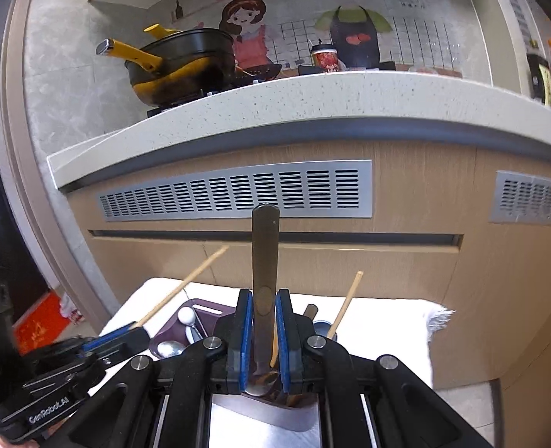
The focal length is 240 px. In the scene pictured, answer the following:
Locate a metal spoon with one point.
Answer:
(265, 251)

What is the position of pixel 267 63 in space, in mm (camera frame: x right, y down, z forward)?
(-21, -583, 725)

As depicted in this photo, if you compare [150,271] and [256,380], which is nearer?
[256,380]

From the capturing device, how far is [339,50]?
2.076ft

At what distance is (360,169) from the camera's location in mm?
284

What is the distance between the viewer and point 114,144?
34.3 cm

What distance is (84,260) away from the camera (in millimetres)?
583

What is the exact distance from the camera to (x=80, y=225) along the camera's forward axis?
0.559 metres

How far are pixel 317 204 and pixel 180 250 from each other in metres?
0.294

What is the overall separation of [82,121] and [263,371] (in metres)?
0.875

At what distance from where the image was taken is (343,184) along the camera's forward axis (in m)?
0.301

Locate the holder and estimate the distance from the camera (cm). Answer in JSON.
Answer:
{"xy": [203, 307], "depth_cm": 26.6}

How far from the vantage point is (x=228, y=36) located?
1.636ft

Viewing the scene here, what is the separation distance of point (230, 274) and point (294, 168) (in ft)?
0.794

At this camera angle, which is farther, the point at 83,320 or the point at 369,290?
the point at 83,320

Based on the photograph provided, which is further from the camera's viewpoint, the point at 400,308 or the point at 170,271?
the point at 170,271

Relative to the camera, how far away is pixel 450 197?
0.258 m

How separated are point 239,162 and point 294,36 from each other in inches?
26.28

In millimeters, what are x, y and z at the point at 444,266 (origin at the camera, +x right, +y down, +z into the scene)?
(269, 64, 304)
